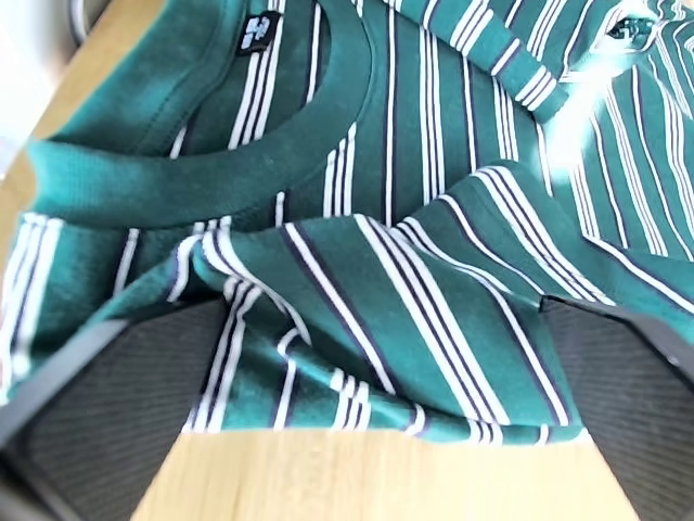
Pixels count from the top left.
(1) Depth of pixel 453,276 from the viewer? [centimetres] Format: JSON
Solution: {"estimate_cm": 10.5}
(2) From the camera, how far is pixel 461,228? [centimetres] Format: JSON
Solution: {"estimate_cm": 13.0}
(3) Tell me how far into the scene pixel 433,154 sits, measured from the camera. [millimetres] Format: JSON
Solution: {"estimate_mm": 150}
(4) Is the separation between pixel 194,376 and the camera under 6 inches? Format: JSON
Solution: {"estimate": true}
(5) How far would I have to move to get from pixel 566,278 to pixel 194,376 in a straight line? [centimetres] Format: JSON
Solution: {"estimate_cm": 14.0}
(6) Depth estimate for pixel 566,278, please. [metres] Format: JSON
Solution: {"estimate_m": 0.136}
